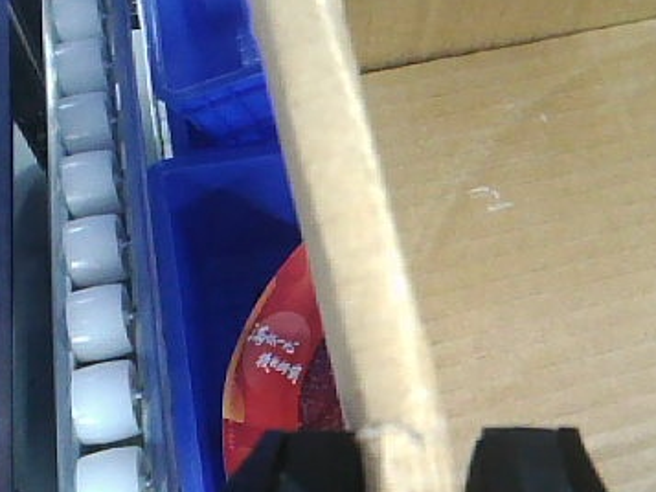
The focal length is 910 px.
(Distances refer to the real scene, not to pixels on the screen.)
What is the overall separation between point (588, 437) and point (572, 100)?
0.121 m

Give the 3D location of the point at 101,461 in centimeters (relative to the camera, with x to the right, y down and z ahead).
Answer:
(-9.4, 9.0, 39.0)

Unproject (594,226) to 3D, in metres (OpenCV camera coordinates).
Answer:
(0.093, -0.007, 0.312)

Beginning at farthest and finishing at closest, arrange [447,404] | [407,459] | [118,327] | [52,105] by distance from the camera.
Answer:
[52,105] → [118,327] → [447,404] → [407,459]

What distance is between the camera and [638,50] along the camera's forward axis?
0.330 m

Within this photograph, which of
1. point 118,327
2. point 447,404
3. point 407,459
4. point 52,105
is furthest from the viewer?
point 52,105

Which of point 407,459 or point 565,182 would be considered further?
point 565,182

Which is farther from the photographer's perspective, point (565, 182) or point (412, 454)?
point (565, 182)

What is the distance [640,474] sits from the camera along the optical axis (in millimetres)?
286

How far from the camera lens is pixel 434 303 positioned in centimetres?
30.6

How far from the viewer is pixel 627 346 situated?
0.978 ft

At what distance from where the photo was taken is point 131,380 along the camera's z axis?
1.356 ft

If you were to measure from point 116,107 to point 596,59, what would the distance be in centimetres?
29.5

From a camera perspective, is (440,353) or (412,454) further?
(440,353)

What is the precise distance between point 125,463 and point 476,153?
19.8 cm

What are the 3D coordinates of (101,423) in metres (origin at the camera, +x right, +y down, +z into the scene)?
(-0.097, 0.076, 0.401)

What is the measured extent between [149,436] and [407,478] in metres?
0.323

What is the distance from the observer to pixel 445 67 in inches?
12.89

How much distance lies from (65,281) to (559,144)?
223mm

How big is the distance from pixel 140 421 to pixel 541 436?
1.060 ft

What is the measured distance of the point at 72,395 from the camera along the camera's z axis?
0.401 metres

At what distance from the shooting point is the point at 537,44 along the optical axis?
0.329m

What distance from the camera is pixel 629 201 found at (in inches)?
12.42
